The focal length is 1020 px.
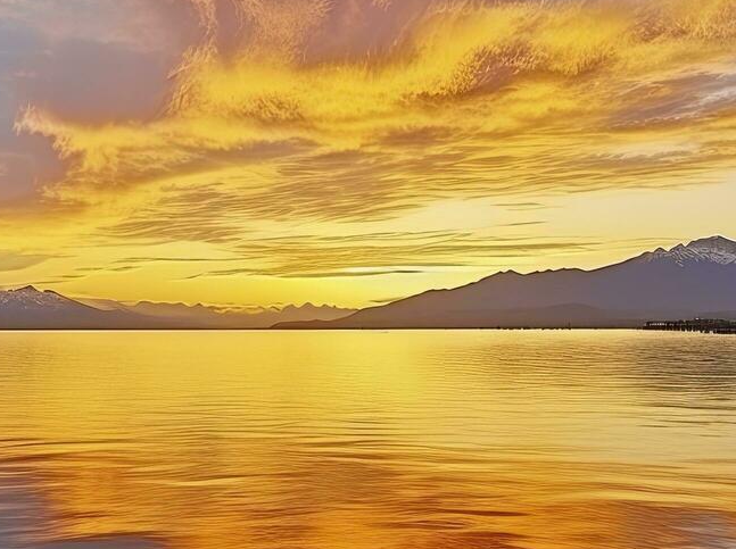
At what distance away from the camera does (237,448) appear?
37725mm

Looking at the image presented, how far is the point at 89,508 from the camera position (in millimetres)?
24952

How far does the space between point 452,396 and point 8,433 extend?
32.1m

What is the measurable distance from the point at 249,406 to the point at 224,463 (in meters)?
26.1

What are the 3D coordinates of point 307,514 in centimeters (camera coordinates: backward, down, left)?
(-2424, 560, 144)

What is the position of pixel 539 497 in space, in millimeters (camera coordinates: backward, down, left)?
(-26687, 5657, -4342)

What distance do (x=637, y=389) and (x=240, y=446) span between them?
41447 millimetres

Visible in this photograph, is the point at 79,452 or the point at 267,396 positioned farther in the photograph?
the point at 267,396

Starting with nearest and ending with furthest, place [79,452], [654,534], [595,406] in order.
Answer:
1. [654,534]
2. [79,452]
3. [595,406]

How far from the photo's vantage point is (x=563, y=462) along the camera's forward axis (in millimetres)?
33807

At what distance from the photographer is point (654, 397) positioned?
211 ft

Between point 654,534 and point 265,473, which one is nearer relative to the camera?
point 654,534

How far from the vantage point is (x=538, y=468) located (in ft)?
105

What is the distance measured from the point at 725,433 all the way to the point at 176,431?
74.7 feet

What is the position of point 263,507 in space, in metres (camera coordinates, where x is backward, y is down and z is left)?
(-25.24, 5.68, 2.58)

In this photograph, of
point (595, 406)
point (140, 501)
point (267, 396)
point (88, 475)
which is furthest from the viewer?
point (267, 396)

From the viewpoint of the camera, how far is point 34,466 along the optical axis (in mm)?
32709

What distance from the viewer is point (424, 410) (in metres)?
56.2

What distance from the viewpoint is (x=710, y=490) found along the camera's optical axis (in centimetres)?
2806

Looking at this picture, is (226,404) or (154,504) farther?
(226,404)

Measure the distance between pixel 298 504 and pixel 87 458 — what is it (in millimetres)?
11856

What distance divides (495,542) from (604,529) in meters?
2.86

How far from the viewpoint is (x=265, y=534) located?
21.9 m
